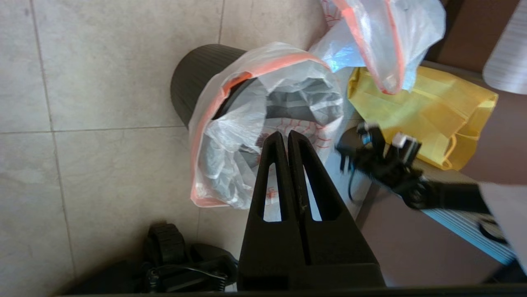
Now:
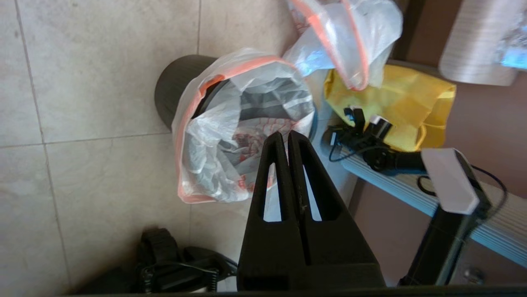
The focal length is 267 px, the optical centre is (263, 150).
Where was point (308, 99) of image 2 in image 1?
[339, 102]
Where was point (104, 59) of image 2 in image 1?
[119, 44]
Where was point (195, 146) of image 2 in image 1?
[214, 150]
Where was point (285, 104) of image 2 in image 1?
[311, 106]
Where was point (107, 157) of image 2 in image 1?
[118, 149]
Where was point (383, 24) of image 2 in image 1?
[426, 22]
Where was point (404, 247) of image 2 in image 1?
[416, 257]
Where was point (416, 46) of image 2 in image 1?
[452, 47]
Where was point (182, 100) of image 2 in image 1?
[202, 97]
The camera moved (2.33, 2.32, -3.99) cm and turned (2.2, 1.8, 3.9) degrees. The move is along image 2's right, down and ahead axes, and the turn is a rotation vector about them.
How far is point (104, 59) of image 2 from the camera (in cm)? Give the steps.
In image 1: (119, 44)
Lens distortion: small
Without the rotation = (119, 44) rotated by (-2.2, -1.8, -3.9) degrees = (103, 64)
Parallax in y = 64 - 59 = 5 px, too small to triangulate
Estimated depth: about 52.2 cm
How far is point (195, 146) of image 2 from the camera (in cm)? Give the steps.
In image 1: (214, 150)
Lens distortion: small
Without the rotation = (214, 150) rotated by (-2.2, -1.8, -3.9) degrees = (206, 164)
Parallax in y = 164 - 146 = 18 px
Pixels from centre = 164 - 150 = 14 px
Depth = (focal length * move down - pixels from centre * move ahead) / parallax = (267 * 2.32 - 14 * (-3.99)) / 18 = (619.44 - (-55.86)) / 18 = 675.3 / 18 = 37.5 cm
